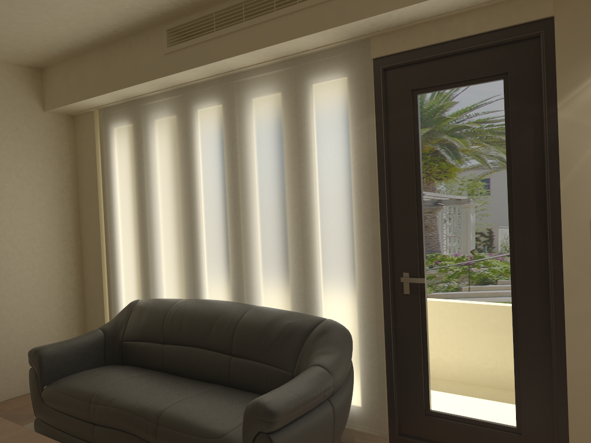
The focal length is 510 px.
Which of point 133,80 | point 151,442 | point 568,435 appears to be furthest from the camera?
point 133,80

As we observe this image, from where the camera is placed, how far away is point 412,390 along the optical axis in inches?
123

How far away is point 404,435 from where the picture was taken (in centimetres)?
316

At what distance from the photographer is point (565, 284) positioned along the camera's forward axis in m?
2.58

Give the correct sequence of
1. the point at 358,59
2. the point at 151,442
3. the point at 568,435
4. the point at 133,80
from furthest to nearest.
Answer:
1. the point at 133,80
2. the point at 358,59
3. the point at 151,442
4. the point at 568,435

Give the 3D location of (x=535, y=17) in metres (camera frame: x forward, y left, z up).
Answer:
(2.60, -1.22, 1.04)

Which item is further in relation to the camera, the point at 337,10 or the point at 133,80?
the point at 133,80

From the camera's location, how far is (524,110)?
268cm

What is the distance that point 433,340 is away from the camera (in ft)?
10.1

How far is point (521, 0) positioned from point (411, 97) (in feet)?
2.43

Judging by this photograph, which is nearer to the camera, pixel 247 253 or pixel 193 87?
pixel 247 253

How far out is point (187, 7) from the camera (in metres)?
3.57

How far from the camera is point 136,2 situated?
3.43 metres

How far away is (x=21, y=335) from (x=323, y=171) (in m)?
3.25

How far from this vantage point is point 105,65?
426cm

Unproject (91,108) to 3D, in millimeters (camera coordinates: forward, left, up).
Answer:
(4806, 1916, 1059)

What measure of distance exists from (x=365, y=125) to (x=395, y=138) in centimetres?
21

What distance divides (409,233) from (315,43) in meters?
1.33

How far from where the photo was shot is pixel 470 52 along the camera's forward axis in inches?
112

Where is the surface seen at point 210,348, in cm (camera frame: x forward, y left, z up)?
(347, 58, -86)

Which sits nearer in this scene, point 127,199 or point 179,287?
point 179,287

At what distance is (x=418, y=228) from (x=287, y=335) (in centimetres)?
104

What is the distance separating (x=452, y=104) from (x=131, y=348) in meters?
2.90
